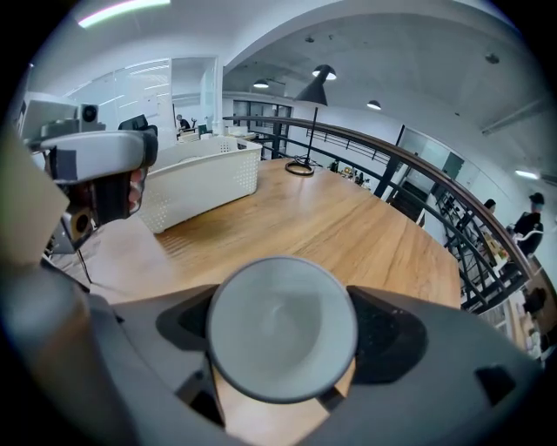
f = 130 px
deeper object, the basket seen at [204, 179] vs the spot at pixel [394, 223]: spot at pixel [394, 223]
the table seen at [348, 231] depth from viewpoint (cm): 32.7
which farther the spot at pixel [312, 226] or the spot at pixel [298, 129]: spot at pixel [298, 129]
farther item, the spot at pixel [252, 134] vs the spot at pixel [385, 216]: spot at pixel [252, 134]
